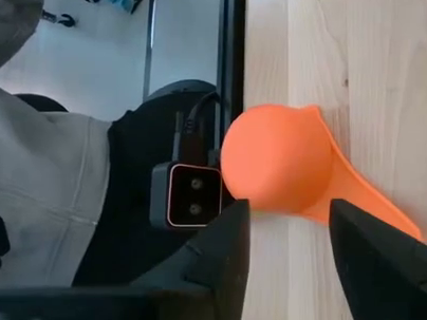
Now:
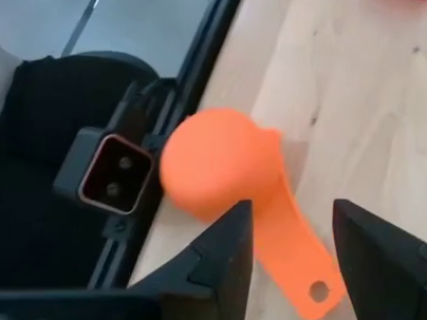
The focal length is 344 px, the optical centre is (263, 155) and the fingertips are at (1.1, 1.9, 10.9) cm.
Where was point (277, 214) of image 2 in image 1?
[339, 187]
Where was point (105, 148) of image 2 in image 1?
[174, 177]
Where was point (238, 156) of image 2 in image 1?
[281, 145]
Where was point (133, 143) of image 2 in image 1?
[197, 164]
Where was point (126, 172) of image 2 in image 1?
[201, 191]
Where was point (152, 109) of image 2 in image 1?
[204, 127]
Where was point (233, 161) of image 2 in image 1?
[278, 150]
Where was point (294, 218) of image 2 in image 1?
[358, 184]
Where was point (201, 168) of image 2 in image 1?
[253, 167]
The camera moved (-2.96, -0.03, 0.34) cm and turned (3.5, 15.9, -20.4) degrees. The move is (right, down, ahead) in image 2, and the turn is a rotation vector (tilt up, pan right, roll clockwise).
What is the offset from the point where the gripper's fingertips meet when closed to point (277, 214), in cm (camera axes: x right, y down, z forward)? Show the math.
Same point in image 1: (339, 187)
Lens distortion: small
Without the rotation = (339, 187) rotated by (-3.5, -15.9, 20.4) degrees = (225, 215)
Shift in x = 225 - 277 = -52 px
Pixels from centre = 225 - 263 = -38 px
Depth = (focal length * move right - pixels from centre * move ahead) / shift = (344 * (-2.96) - (-38) * 0.34) / (-52) = (-1018.24 - (-12.92)) / (-52) = -1005.32 / (-52) = 19.3 cm
Right of the camera = (x - centre x) * depth / focal length = (277 - 263) * 19.3 / 344 = 0.8 cm
Down from the camera = (y - centre y) * depth / focal length = (214 - 155) * 19.3 / 344 = 3.3 cm
Offset = (right, down, depth) - fingertips = (0.8, 3.3, 19.3) - (1.1, 1.9, 10.9) = (-0.3, 1.4, 8.4) cm
Would the fingertips close on that exact spot? no
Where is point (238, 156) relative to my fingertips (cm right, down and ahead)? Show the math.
Same point in image 1: (281, 145)
Lens distortion: small
Without the rotation = (281, 145) rotated by (-3.5, -15.9, 20.4) degrees = (185, 156)
Shift in x = 185 - 238 = -53 px
Pixels from centre = 185 - 263 = -78 px
Depth = (focal length * move right - pixels from centre * move ahead) / shift = (344 * (-2.96) - (-78) * 0.34) / (-53) = (-1018.24 - (-26.52)) / (-53) = -991.72 / (-53) = 18.7 cm
Right of the camera = (x - centre x) * depth / focal length = (238 - 263) * 18.7 / 344 = -1.4 cm
Down from the camera = (y - centre y) * depth / focal length = (156 - 155) * 18.7 / 344 = 0.1 cm
Offset = (right, down, depth) - fingertips = (-1.4, 0.1, 18.7) - (1.1, 1.9, 10.9) = (-2.5, -1.8, 7.8) cm
Would the fingertips close on that exact spot? no
